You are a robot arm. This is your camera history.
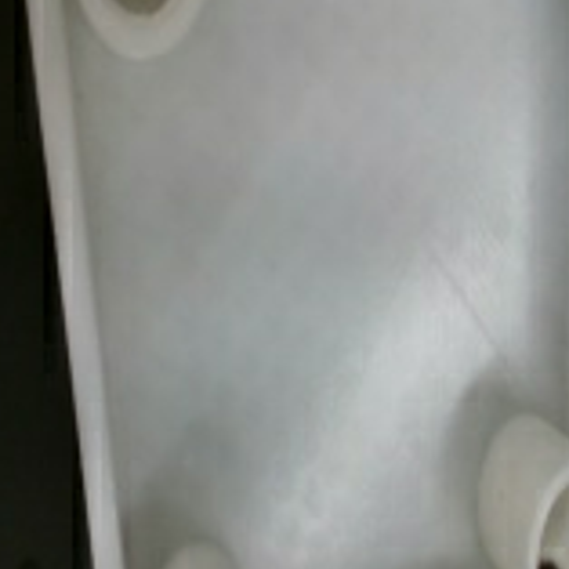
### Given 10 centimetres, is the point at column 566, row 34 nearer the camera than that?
no

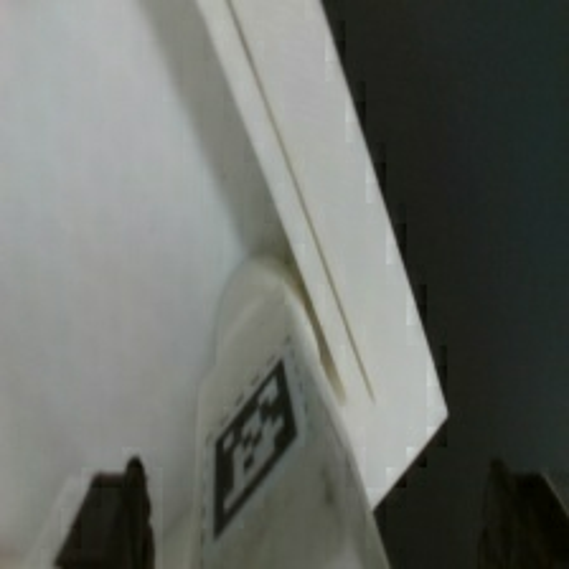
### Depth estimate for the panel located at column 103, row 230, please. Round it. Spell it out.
thirteen centimetres

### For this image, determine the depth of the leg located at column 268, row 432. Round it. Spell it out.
eight centimetres

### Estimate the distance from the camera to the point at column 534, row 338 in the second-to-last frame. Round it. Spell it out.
twenty centimetres

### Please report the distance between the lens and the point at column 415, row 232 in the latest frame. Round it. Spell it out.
sixteen centimetres

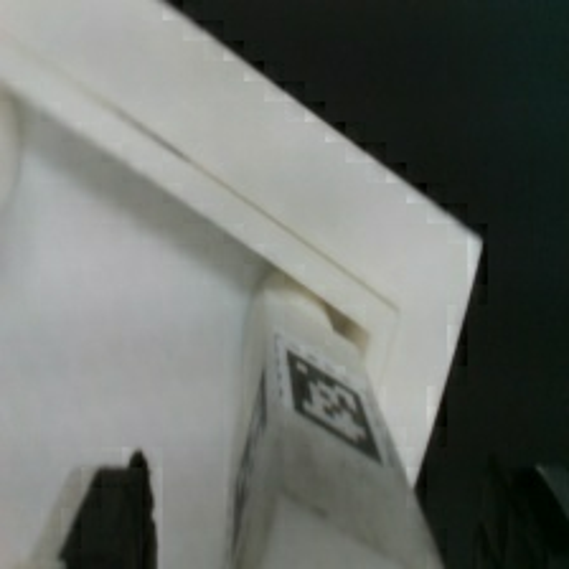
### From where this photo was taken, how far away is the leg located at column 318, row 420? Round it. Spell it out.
eight centimetres

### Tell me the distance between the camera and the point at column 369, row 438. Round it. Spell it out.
nine centimetres

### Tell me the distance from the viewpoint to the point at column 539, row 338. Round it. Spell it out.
sixteen centimetres

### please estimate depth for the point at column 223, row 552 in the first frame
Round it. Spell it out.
seventeen centimetres

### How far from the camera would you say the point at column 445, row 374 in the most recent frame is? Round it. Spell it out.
thirteen centimetres

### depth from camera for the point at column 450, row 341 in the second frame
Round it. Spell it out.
seventeen centimetres

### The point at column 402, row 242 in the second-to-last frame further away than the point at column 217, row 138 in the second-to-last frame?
yes

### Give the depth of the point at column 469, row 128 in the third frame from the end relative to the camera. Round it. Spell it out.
eighteen centimetres

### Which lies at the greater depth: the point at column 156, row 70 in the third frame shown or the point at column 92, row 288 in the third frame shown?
the point at column 92, row 288 in the third frame shown

